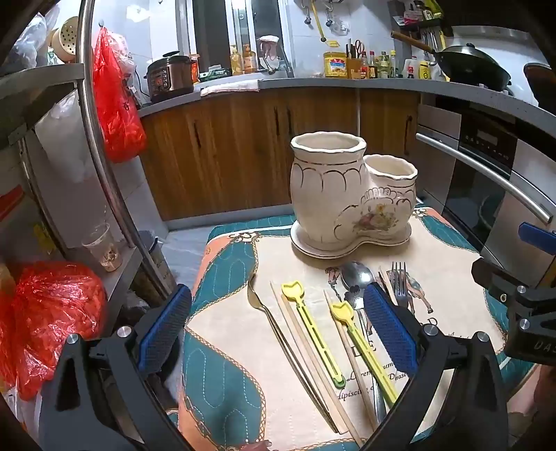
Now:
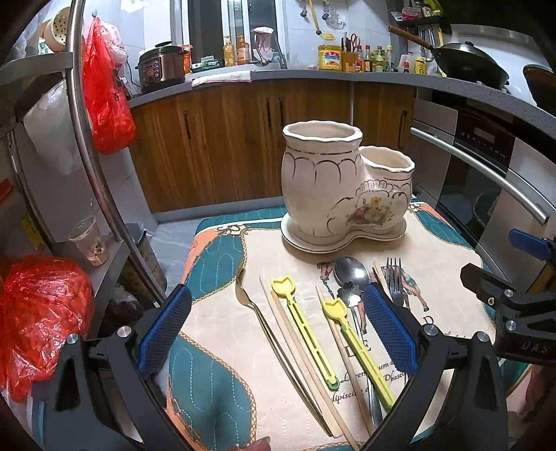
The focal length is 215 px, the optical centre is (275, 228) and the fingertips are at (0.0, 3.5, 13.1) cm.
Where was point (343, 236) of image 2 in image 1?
[350, 242]
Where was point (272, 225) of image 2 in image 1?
[282, 232]
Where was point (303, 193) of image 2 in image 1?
[310, 201]
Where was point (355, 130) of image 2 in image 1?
[359, 140]
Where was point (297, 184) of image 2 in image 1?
[305, 193]
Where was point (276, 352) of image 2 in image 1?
[286, 352]
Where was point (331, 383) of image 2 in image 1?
[338, 381]
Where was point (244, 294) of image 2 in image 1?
[256, 298]
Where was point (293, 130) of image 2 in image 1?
[301, 142]
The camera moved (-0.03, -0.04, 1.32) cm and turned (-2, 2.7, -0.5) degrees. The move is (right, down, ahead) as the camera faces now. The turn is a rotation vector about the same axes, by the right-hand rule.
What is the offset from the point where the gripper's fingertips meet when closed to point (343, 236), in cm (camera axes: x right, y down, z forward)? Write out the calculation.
Same point in image 1: (350, 242)
Lens distortion: small
With the camera's turn undone = (350, 242) rotated by (2, -2.7, 0.5) degrees = (339, 235)
Disparity in x = 339 − 343 = -4 px, too small to triangulate
Estimated depth ≈ 26.3 cm
Right of the camera ≈ 8.7 cm
Down from the camera ≈ 1.1 cm
Offset = (right, down, depth) − fingertips = (8.7, 1.1, 26.3) − (0.0, 3.5, 13.1) = (8.7, -2.4, 13.2) cm
Would closing now pinch that exact spot? no
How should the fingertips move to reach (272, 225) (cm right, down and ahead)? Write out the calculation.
Same point in image 1: (282, 232)
Lens distortion: small
With the camera's turn undone = (282, 232) rotated by (2, -2.7, 0.5) degrees = (272, 225)
Disparity in x = 272 − 272 = 0 px, too small to triangulate
Estimated depth ≈ 32.4 cm
Right of the camera = (x − centre x) × depth ÷ focal length = (272 − 275) × 32.4 ÷ 215 = -0.5 cm
Down from the camera = (y − centre y) × depth ÷ focal length = (225 − 228) × 32.4 ÷ 215 = -0.5 cm
Offset = (right, down, depth) − fingertips = (-0.5, -0.5, 32.4) − (0.0, 3.5, 13.1) = (-0.5, -4.0, 19.3) cm
Would closing now pinch that exact spot? no
